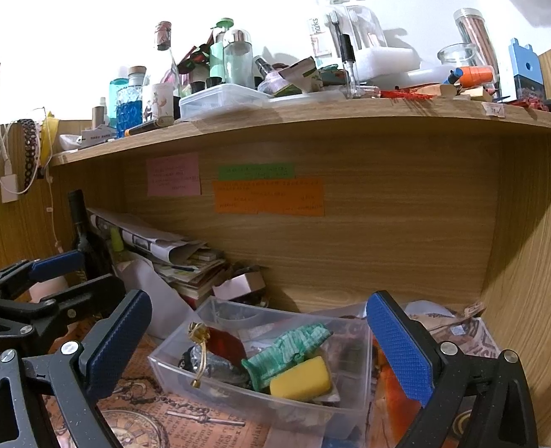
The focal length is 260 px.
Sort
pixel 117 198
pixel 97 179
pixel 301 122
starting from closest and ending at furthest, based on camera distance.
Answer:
pixel 301 122 < pixel 97 179 < pixel 117 198

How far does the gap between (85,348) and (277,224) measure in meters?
0.41

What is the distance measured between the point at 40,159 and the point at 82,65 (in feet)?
1.67

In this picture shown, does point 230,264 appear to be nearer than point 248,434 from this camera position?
No

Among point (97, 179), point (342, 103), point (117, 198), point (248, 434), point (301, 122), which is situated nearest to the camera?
point (342, 103)

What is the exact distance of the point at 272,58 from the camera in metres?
0.40

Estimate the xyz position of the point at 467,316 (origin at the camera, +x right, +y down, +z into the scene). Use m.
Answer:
(0.361, 0.170, 0.360)

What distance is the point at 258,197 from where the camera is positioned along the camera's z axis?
18.26 inches

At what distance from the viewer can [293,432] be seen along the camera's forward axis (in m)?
0.23

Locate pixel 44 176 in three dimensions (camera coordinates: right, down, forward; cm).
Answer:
(-43.5, -9.0, 33.6)

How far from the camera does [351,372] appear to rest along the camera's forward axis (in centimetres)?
32.5

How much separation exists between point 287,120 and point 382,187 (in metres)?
0.25

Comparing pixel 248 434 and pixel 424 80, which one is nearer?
pixel 424 80

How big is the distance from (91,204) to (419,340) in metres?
0.60

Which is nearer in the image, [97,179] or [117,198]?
[97,179]

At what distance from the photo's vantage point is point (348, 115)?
0.18 metres

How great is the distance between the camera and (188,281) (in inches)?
15.77

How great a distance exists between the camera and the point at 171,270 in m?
0.43

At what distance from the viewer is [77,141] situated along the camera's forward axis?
34.0 centimetres

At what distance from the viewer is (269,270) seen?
1.626 feet

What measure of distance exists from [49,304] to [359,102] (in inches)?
9.48

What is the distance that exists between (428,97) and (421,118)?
20 millimetres

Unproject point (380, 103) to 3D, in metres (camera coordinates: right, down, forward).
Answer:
(0.082, -0.092, 0.172)
